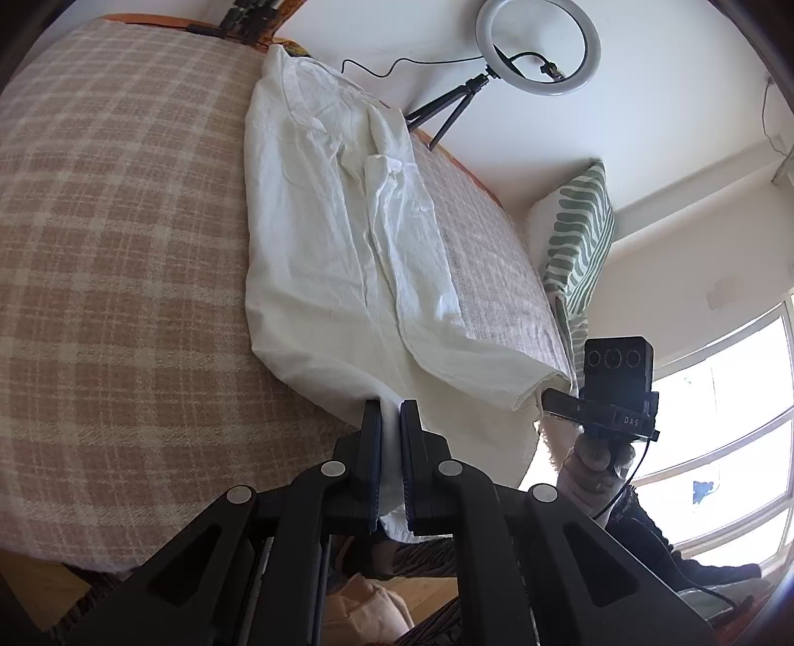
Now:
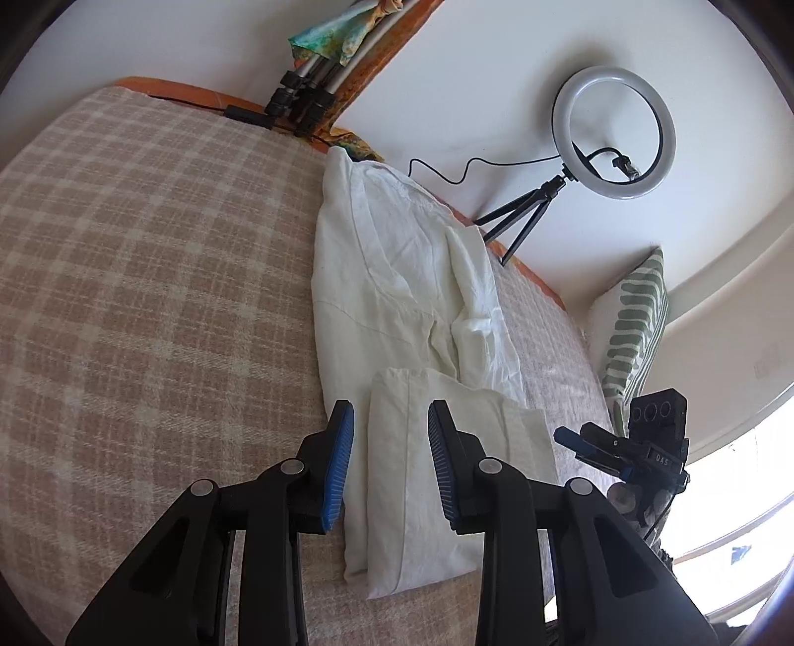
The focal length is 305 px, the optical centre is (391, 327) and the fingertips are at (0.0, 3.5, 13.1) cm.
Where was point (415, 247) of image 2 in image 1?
[335, 109]
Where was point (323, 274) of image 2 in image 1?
[255, 110]
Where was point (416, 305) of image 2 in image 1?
[327, 133]
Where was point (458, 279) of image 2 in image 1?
[374, 136]
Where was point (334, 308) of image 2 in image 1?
[260, 127]
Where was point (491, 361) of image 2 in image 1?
[398, 187]
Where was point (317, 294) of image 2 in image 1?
[249, 121]
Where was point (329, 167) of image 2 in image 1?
[268, 56]
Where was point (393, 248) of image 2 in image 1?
[316, 108]
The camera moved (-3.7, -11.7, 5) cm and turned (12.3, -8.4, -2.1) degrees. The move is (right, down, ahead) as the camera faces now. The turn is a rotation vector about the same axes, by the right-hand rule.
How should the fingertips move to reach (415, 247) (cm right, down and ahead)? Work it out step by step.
Same point in image 1: (335, 109)
Lens distortion: too large to triangulate
Depth ≈ 31.1 cm
Right of the camera ≈ 2.6 cm
Down from the camera ≈ -8.4 cm
From the fingertips = (right, down, depth) - fingertips = (2.6, -8.4, 31.1) - (0.0, 3.5, 13.1) = (2.6, -11.9, 18.0) cm
Between the fingers? no
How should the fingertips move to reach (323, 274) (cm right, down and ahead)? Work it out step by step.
Same point in image 1: (255, 110)
Lens distortion: too large to triangulate
Depth ≈ 21.4 cm
Right of the camera ≈ -4.9 cm
Down from the camera ≈ -3.8 cm
From the fingertips = (right, down, depth) - fingertips = (-4.9, -3.8, 21.4) - (0.0, 3.5, 13.1) = (-4.9, -7.3, 8.3) cm
Between the fingers? no
